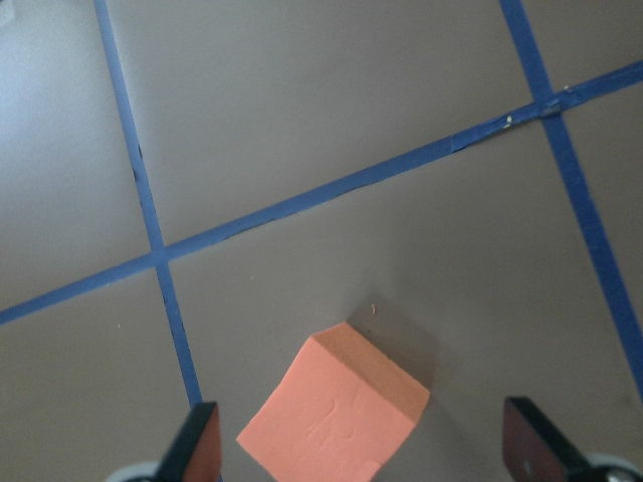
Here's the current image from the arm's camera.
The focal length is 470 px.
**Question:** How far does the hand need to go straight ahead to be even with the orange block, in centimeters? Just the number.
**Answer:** 3.9

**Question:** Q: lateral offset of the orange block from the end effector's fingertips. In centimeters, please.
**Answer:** left 0.3

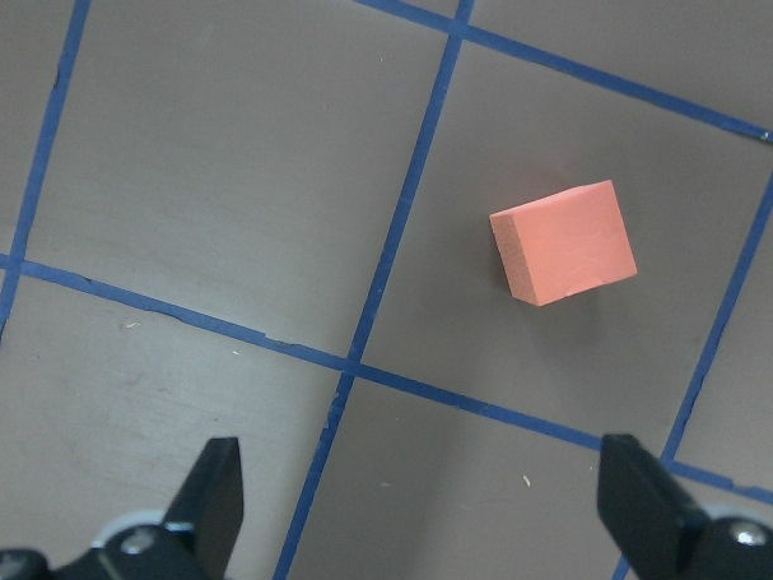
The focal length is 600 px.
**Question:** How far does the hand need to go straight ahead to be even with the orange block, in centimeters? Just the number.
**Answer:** 20.9

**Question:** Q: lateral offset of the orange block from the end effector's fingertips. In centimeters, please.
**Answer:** right 9.5

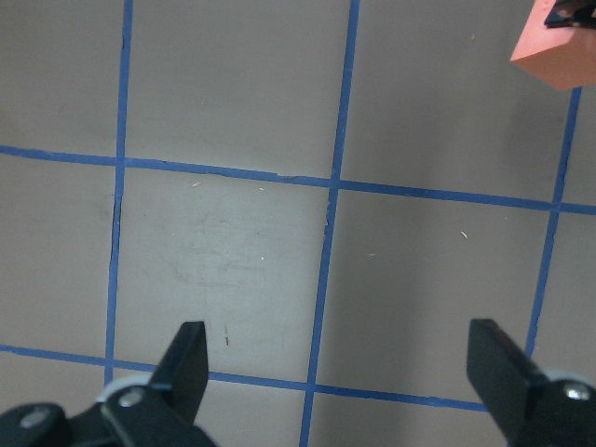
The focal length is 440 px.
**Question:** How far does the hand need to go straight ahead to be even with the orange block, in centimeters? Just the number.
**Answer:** 17.9

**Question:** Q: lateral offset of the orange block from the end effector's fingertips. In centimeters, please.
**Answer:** right 16.2

